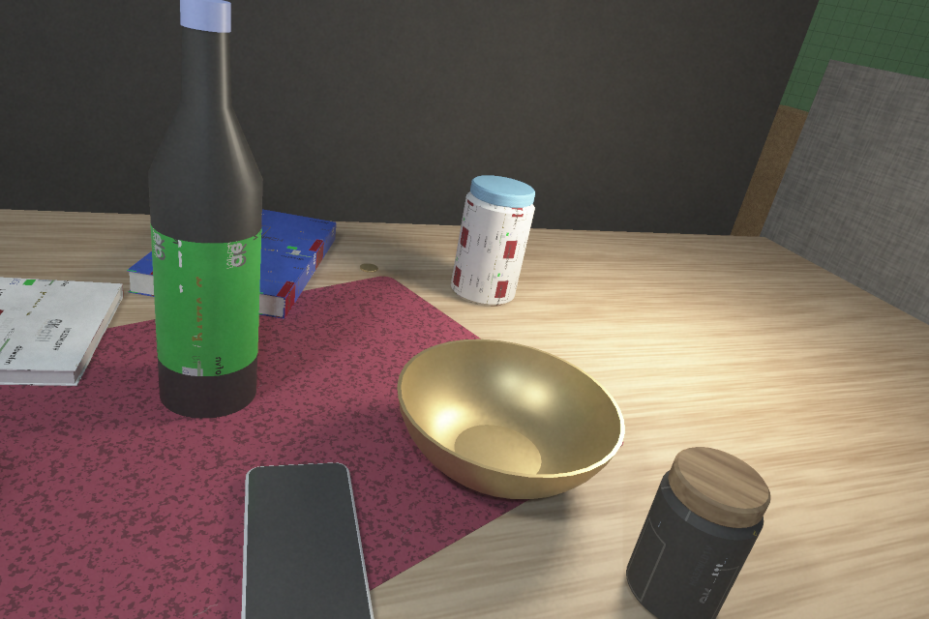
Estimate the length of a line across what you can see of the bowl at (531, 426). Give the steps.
Physical size ≈ 17.3 cm
Edge pixels: (397, 392), (618, 448)
Apparent size = √((618 - 397)² + (448 - 392)²) = 228 px
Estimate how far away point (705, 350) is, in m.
0.772
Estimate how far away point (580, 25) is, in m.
1.034
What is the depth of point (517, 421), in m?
0.568
